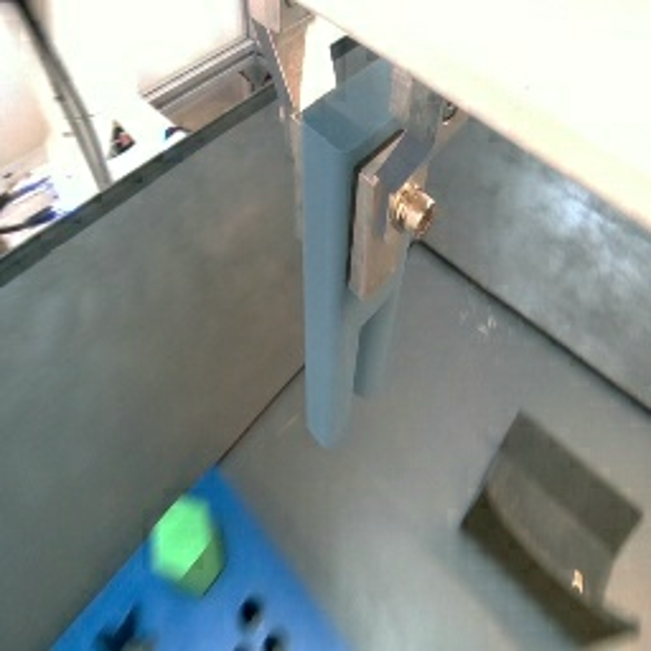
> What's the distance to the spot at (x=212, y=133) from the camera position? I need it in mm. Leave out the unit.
413
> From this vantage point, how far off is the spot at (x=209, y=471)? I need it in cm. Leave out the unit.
35.6
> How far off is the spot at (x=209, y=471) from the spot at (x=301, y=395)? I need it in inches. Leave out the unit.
5.1
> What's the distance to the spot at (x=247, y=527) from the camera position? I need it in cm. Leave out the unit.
33.4
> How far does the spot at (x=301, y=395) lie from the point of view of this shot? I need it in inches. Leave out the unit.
17.8
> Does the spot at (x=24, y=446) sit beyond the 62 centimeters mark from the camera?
no
